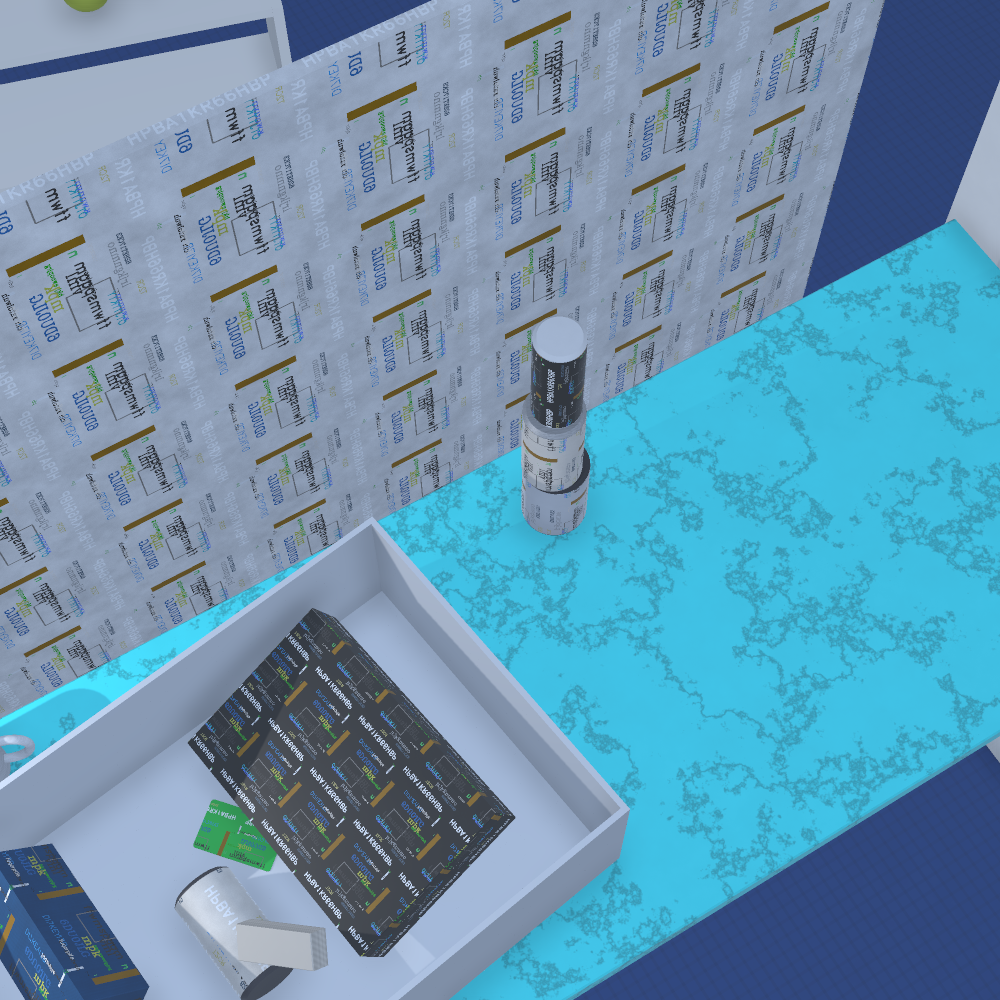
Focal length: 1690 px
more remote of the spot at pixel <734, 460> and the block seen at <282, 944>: spot at pixel <734, 460>
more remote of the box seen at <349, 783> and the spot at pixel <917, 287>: spot at pixel <917, 287>
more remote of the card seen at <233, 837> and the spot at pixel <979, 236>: spot at pixel <979, 236>
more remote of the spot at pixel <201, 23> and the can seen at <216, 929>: spot at pixel <201, 23>
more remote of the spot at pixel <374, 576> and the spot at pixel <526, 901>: spot at pixel <374, 576>
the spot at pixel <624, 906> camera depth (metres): 1.72
